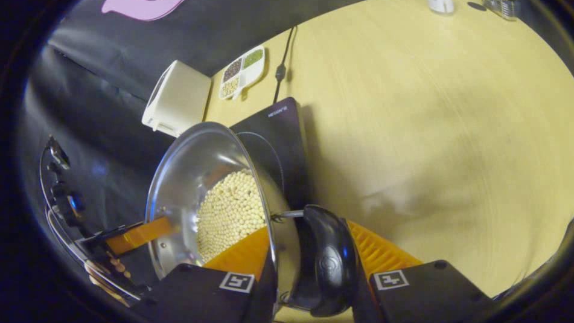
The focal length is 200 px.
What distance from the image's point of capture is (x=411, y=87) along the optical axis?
220mm

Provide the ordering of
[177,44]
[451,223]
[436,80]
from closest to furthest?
[451,223]
[436,80]
[177,44]

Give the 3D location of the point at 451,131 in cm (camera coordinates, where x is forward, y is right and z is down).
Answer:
(17.7, 20.8, -3.8)

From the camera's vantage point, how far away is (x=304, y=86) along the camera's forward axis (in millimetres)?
341

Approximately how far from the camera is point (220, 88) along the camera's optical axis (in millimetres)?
494

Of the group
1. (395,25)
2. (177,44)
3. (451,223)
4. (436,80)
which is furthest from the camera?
(177,44)

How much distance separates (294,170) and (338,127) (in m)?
0.10

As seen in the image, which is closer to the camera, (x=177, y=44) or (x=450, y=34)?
(x=450, y=34)

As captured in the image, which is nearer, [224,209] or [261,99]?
[224,209]

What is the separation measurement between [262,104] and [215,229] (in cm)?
29.0

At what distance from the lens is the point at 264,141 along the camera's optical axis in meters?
0.28

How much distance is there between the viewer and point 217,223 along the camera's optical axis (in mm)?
239

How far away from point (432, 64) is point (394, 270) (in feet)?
1.04

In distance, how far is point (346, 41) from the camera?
1.010 ft

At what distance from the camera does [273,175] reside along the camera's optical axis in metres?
0.26

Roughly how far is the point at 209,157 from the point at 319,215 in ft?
0.60

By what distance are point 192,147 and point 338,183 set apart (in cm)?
20.5

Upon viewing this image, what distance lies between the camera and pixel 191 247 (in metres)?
0.26

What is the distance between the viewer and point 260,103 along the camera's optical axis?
0.40 m

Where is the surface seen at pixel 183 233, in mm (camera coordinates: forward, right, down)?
(265, -173, 137)

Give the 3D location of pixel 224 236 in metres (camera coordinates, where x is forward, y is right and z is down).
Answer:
(0.226, -0.083, 0.112)

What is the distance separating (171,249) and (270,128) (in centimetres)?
27.9

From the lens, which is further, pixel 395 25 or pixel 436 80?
pixel 395 25
